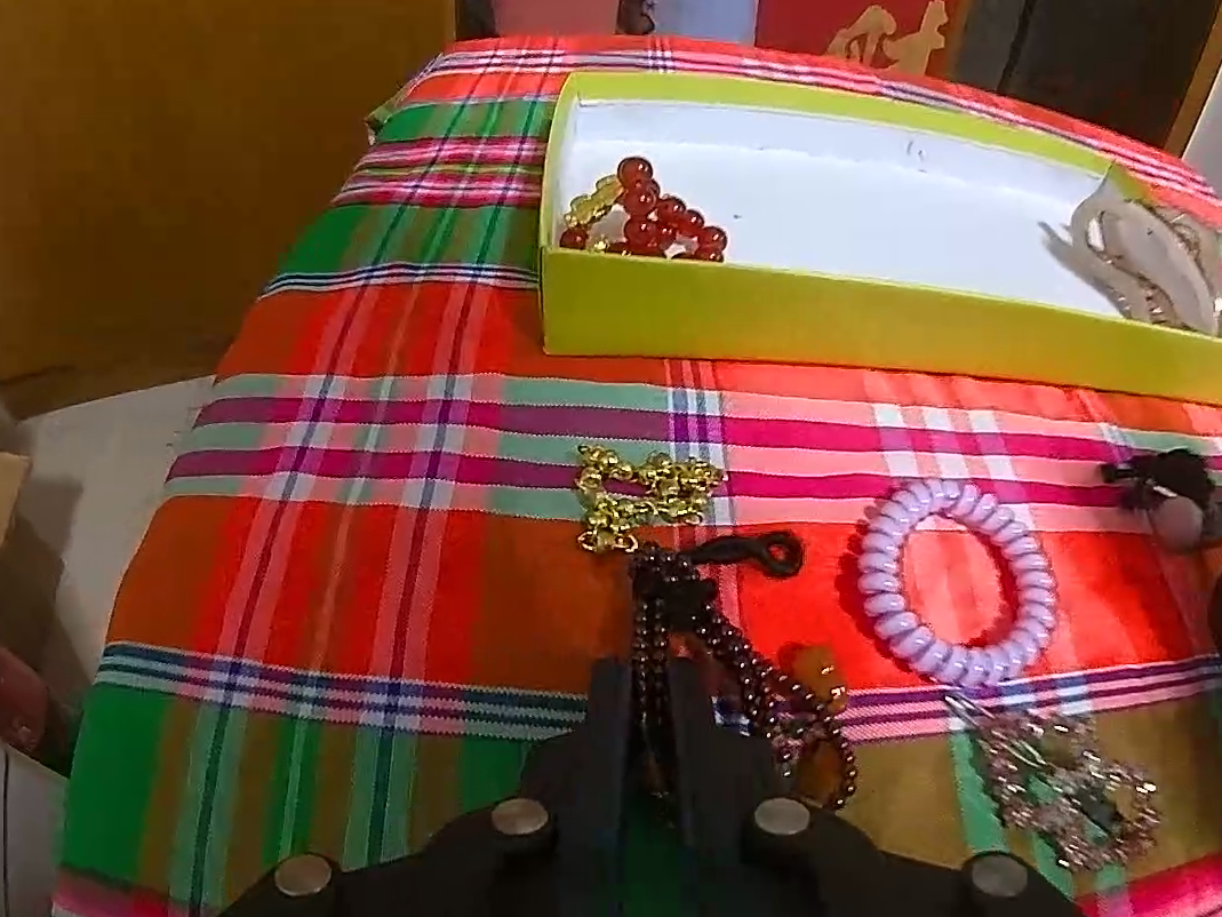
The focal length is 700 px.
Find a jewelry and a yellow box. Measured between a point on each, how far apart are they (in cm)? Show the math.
Jewelry: pixel (677, 486), depth: about 16.7 cm
Yellow box: pixel (601, 305), depth: about 17.7 cm
Difference across the image: about 5.1 cm
Depth difference = 17.7 - 16.7 = 1.0 cm
Straight-line distance = sqrt(difference across the image^2 + depth difference^2) = sqrt(5.1^2 + 1.0^2) = 5.2 cm
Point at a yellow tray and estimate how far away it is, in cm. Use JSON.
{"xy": [893, 223], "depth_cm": 25.5}
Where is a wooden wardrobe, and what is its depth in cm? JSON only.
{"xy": [176, 12], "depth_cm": 45.5}
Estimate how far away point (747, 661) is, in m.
0.135
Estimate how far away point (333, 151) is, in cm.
65.3
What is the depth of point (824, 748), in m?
0.127
